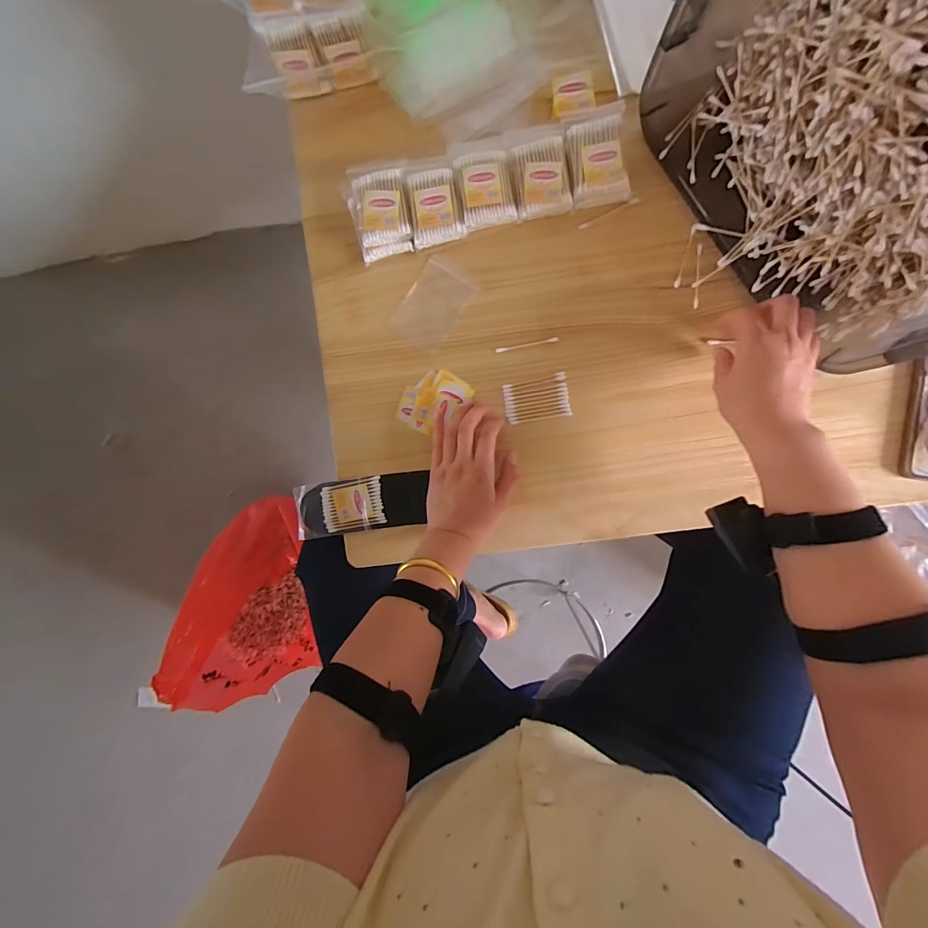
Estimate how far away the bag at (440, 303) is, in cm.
46.7
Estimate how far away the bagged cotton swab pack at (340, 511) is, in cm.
47.3
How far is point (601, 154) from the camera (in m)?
0.413
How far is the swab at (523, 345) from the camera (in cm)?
45.5
